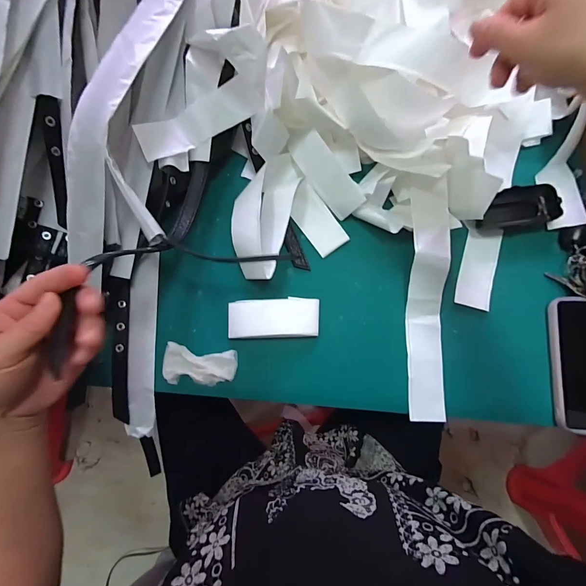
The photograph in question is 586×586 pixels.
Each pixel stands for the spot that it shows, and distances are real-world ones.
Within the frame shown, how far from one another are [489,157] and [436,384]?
1.113ft

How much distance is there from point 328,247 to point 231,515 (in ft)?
1.097

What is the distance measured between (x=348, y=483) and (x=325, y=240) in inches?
11.77

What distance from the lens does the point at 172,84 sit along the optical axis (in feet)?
1.467

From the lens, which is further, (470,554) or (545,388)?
(545,388)

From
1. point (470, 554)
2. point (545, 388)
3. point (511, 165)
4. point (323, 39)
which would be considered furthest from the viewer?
point (511, 165)

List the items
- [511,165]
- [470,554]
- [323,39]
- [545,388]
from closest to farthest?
1. [470,554]
2. [323,39]
3. [545,388]
4. [511,165]

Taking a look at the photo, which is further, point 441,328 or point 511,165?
point 511,165

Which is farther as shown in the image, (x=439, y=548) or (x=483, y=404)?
(x=483, y=404)

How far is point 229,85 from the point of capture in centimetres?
42.5

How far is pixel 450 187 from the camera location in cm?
45.2

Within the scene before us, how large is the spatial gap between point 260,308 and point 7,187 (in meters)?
0.310

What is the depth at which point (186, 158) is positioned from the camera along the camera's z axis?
1.420 ft

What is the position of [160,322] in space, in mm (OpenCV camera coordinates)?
(-179, 41, 424)

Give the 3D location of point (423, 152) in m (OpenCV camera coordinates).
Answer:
(0.173, -0.187, 0.465)

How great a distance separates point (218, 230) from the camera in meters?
0.456

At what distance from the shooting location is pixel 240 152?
485mm

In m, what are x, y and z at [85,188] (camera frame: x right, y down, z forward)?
(-0.230, -0.114, 0.356)

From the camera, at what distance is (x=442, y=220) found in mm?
439

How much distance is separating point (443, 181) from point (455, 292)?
148 millimetres

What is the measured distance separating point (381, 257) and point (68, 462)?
1274 mm

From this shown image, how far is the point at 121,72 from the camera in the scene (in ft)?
1.222

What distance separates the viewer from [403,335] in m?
0.438
